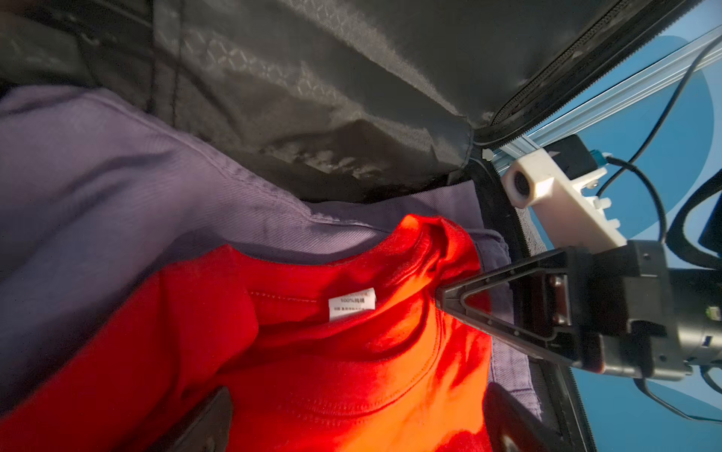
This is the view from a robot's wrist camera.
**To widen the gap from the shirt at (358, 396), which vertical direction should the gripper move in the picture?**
up

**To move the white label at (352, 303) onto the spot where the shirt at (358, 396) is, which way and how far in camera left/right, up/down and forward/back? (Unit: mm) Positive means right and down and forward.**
3, 36, -24

